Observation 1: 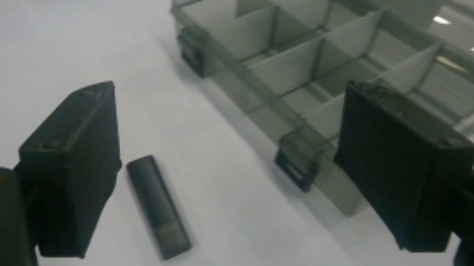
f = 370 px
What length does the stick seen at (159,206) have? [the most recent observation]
2.4 inches
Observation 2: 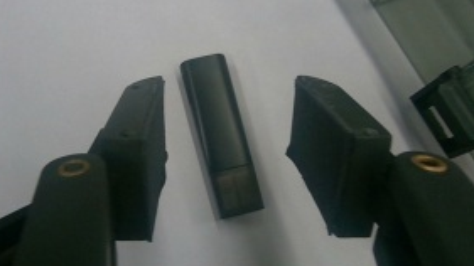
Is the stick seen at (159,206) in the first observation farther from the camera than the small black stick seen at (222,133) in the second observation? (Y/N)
Y
